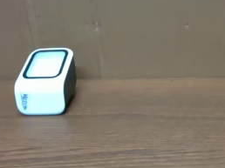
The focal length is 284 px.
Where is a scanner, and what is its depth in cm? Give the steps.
Pixel: (46, 82)
Edges: (16, 81), (76, 81)
Apparent size = 76 - 16 = 60 px
True size: about 11.0 cm
Distance from the camera = focal length * true size / apparent size = 284 * 11.0 / 60 = 52.1 cm
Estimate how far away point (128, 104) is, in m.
0.539
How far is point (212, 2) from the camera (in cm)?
57.5
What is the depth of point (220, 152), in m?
0.401
